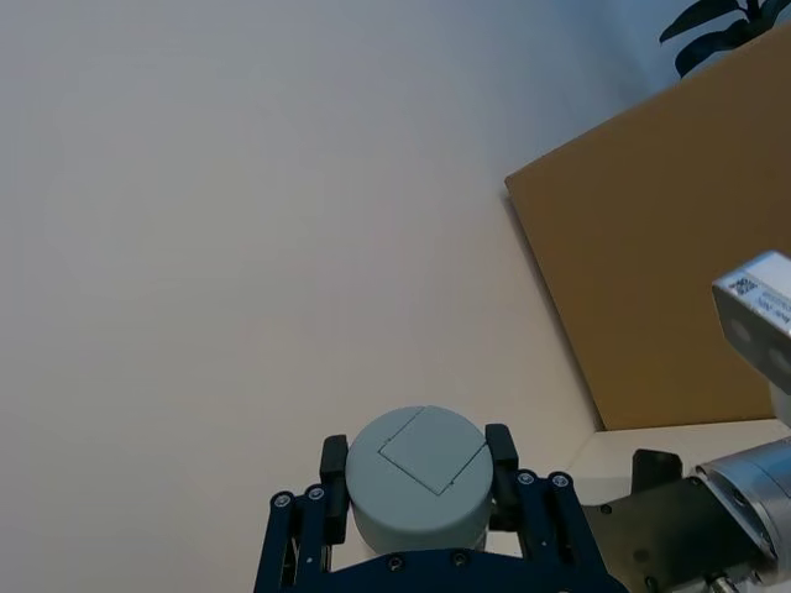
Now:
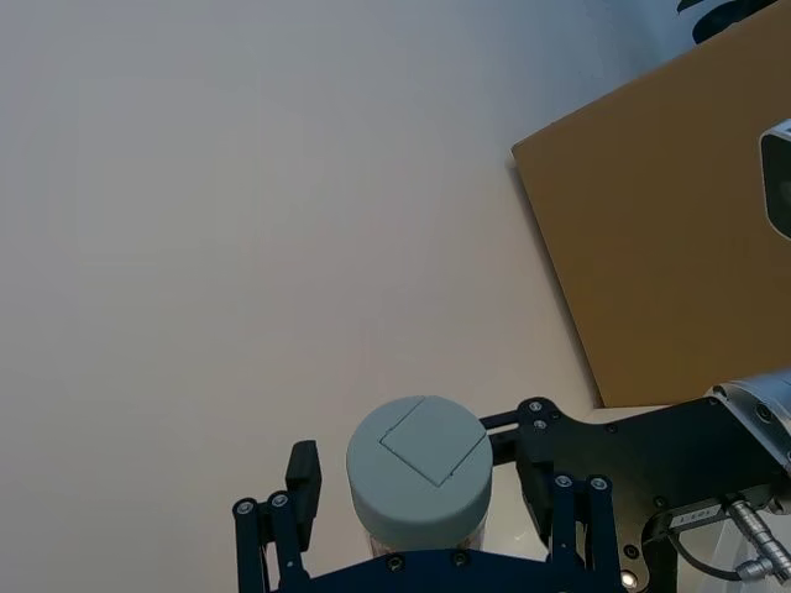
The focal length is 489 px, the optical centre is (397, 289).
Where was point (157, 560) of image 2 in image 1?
out of view
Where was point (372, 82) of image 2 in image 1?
[370, 122]
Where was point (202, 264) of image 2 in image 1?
[210, 306]
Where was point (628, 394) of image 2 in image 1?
[628, 417]
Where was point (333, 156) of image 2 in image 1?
[333, 195]
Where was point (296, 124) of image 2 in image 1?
[298, 166]
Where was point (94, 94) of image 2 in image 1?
[108, 147]
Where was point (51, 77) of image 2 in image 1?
[68, 134]
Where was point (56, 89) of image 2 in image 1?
[73, 145]
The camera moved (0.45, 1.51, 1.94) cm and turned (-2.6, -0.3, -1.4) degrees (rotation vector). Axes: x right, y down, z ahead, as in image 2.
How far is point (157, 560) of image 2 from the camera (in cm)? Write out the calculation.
Match in image 1: out of view, so can't triangulate
Estimated depth ≈ 40.5 cm
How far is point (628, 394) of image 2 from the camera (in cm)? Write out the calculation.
Match in image 1: (628, 417)
Lens distortion: small
With the camera's turn undone = (628, 417) rotated by (2.6, 0.3, 1.4) degrees = (626, 399)
Shift in y = 399 - 394 = 5 px, too small to triangulate
Estimated depth ≈ 86.5 cm
